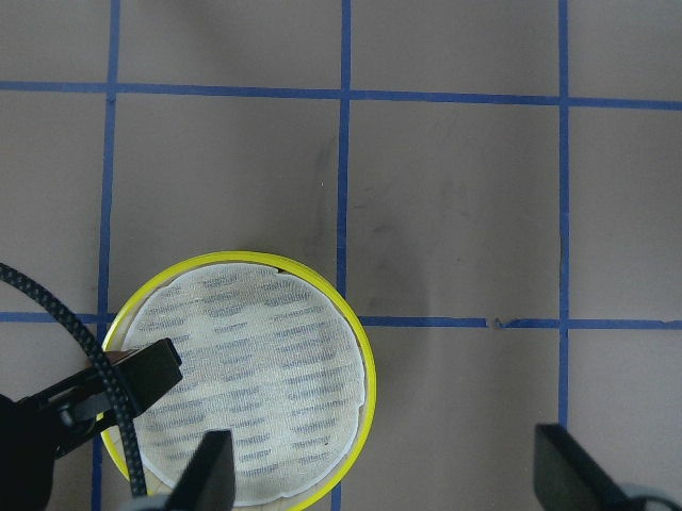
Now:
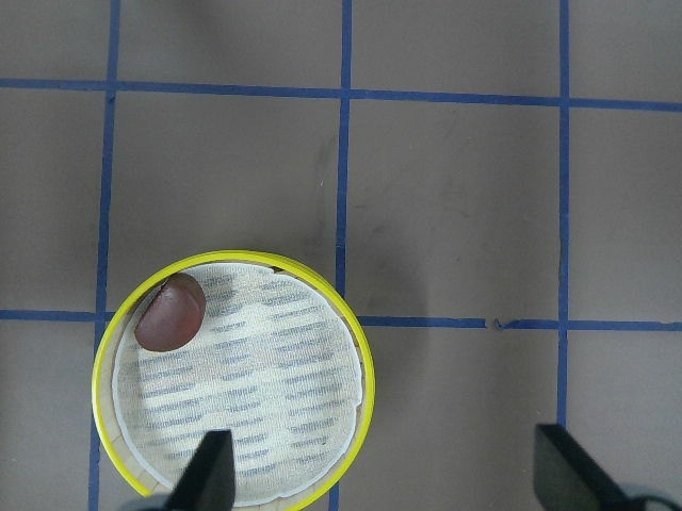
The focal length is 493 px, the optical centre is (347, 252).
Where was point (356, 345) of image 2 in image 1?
[358, 345]
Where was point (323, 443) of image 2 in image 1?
[325, 443]
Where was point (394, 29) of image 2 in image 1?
[394, 29]
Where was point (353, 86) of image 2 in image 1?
[353, 87]
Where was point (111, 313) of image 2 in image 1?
[113, 314]
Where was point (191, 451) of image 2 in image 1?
[192, 451]
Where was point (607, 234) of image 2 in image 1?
[608, 233]
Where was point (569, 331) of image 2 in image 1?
[570, 330]
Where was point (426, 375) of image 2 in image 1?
[428, 374]
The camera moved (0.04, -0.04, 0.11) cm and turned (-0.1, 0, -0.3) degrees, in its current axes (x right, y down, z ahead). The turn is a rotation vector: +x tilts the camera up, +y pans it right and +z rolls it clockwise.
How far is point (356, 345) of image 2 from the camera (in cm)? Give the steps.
Match in image 1: (358, 345)
Lens distortion: small
Corrected for the turn = (358, 345) rotated by (0.1, 0, 0.3) degrees = (358, 344)
Parallax in x = 358 − 356 = 2 px, too small to triangulate
Estimated depth ≈ 41.6 cm
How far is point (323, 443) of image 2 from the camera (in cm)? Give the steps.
Match in image 1: (325, 443)
Lens distortion: small
Corrected for the turn = (325, 443) rotated by (0.1, 0, 0.3) degrees = (324, 442)
Parallax in x = 324 − 323 = 1 px, too small to triangulate
Estimated depth ≈ 42.6 cm
